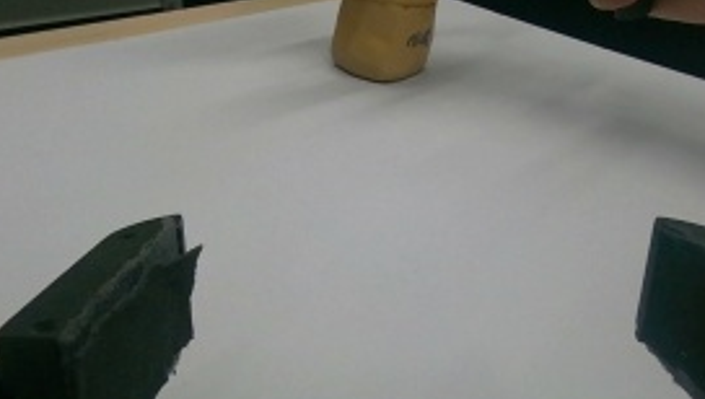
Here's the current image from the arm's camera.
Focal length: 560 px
Which is nearest the camera out of the spot at (695, 358) and the spot at (615, 112)?
the spot at (695, 358)
Report the depth value at the spot at (457, 6). Roughly is fine. Don't use digits.
twenty-six inches
please estimate depth for the spot at (356, 3)
Roughly is fine. Don't use digits.
sixteen inches
